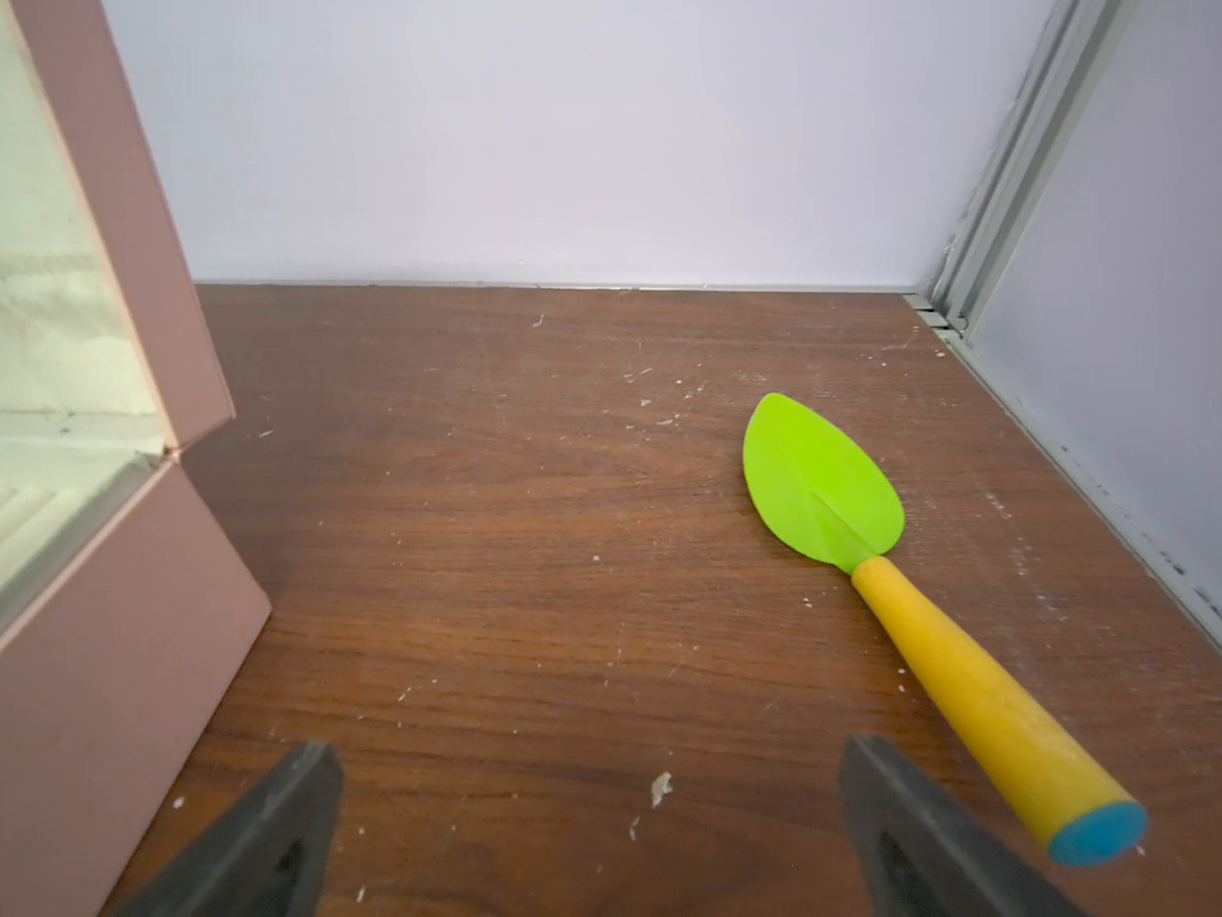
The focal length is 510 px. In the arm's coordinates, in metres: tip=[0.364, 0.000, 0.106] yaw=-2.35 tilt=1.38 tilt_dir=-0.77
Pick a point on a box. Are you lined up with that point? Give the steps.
Box: pixel (58, 675)
Spot straight below the gripper: (575, 912)
Gap right in the picture ≈ -0.141 m
Gap up in the picture ≈ 0.032 m
Picture right, in the arm's axes = (cos(yaw), sin(yaw)) = (cos(-2.35), sin(-2.35)) = (-0.703, -0.711)
Picture up, in the arm's axes = (-sin(yaw), cos(yaw)) = (0.711, -0.703)
Move = gap right · picture right + gap up · picture up = -0.141 · (-0.703, -0.711) + 0.032 · (0.711, -0.703) = (0.122, 0.078) m
Target = tip + move = (0.364, 0.000) + (0.122, 0.078) = (0.486, 0.078) m
Distance to move = √(0.122² + 0.078²) = 0.145 m
Lined up (within 0.02 m)? 0.145 ≥ 0.02, so no
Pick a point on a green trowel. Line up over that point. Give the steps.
Green trowel: pixel (818, 485)
Spot straight below the gripper: (575, 912)
Gap right in the picture ≈ 0.126 m
Gap up in the picture ≈ 0.160 m
Picture right, in the arm's axes = (cos(yaw), sin(yaw)) = (cos(-2.35), sin(-2.35)) = (-0.703, -0.711)
Picture up, in the arm's axes = (-sin(yaw), cos(yaw)) = (0.711, -0.703)
Move = gap right · picture right + gap up · picture up = 0.126 · (-0.703, -0.711) + 0.160 · (0.711, -0.703) = (0.025, -0.202) m
Target = tip + move = (0.364, 0.000) + (0.025, -0.202) = (0.389, -0.202) m
Distance to move = √(0.025² + (-0.202)²) = 0.204 m
Lined up before the move (within 0.02 m)? 0.204 ≥ 0.02, so no
